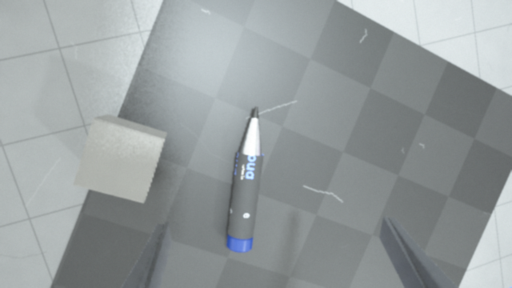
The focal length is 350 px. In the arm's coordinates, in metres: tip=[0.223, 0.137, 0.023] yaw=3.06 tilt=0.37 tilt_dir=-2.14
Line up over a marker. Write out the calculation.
Marker: pixel (246, 189)
Going straight down, the gripper lands at: (237, 173)
Offset right in the picture: about 0.005 m
Offset up in the picture: about -0.010 m
Picture right, in the arm's axes = (cos(yaw), sin(yaw)) = (cos(3.06), sin(3.06)) = (-0.997, 0.082)
Picture up, in the arm's axes = (-sin(yaw), cos(yaw)) = (-0.082, -0.997)
Move = offset right * picture right + offset up * picture up = 0.005 * (-0.997, 0.082) + (-0.010) * (-0.082, -0.997) = (-0.004, 0.010) m
Target = tip + move = (0.223, 0.137) + (-0.004, 0.010) = (0.219, 0.147) m
Length of the move = sqrt((-0.004)^2 + 0.010^2) = 0.011 m
Lined up before moving (within 0.02 m)? 0.011 < 0.02, so yes
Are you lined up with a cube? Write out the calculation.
Cube: pixel (120, 158)
Going straight down, the gripper lands at: (237, 173)
Offset right in the picture: about -0.068 m
Offset up in the picture: about 0.019 m
Picture right, in the arm's axes = (cos(yaw), sin(yaw)) = (cos(3.06), sin(3.06)) = (-0.997, 0.082)
Picture up, in the arm's axes = (-sin(yaw), cos(yaw)) = (-0.082, -0.997)
Move = offset right * picture right + offset up * picture up = -0.068 * (-0.997, 0.082) + 0.019 * (-0.082, -0.997) = (0.066, -0.025) m
Target = tip + move = (0.223, 0.137) + (0.066, -0.025) = (0.289, 0.112) m
Length of the move = sqrt(0.066^2 + (-0.025)^2) = 0.071 m
Lined up (within 0.02 m)? 0.071 >= 0.02, so no
